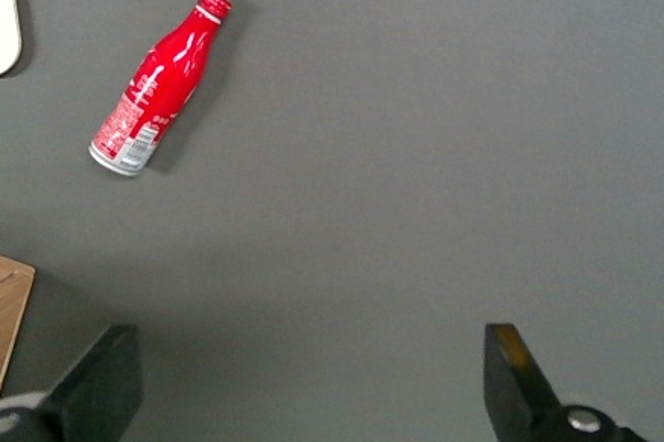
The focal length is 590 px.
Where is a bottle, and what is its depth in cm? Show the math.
Pixel: (169, 73)
Endpoints: (140, 66), (189, 98)
Size in pixels = sqrt((189 - 140)**2 + (98 - 66)**2) = 59 px
Actual size ~ 5.1 cm
Depth = focal length * actual size / size in pixels = 590 * 5.1 / 59 = 51.0 cm
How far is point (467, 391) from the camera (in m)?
0.620
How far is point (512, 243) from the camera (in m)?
0.597
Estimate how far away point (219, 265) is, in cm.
59.8
